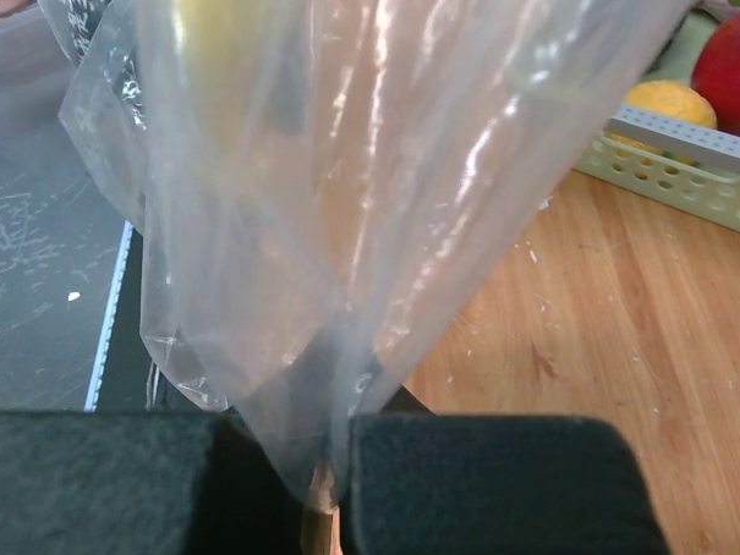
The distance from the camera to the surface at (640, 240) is 307 millimeters.
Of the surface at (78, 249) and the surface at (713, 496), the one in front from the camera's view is the surface at (713, 496).
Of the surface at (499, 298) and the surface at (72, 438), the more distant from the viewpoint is the surface at (499, 298).
